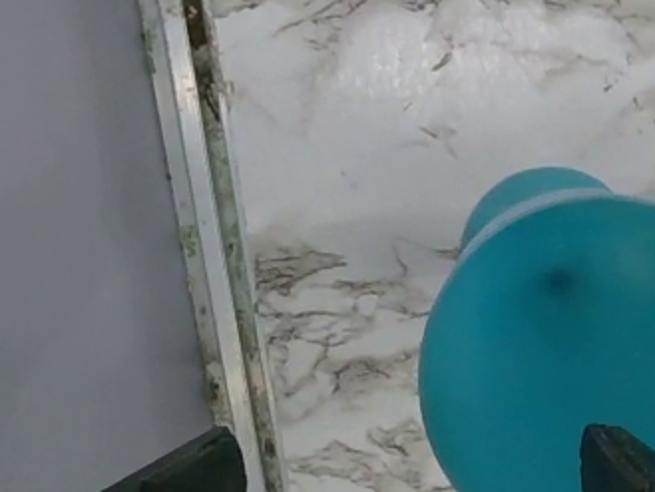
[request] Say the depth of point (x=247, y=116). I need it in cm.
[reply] The camera is 33.9cm from point (x=247, y=116).
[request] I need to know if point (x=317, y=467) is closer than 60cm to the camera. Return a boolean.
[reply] True
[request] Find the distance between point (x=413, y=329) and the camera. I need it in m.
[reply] Somewhere near 0.338m.
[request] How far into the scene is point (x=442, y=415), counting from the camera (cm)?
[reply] Depth: 17.3cm.
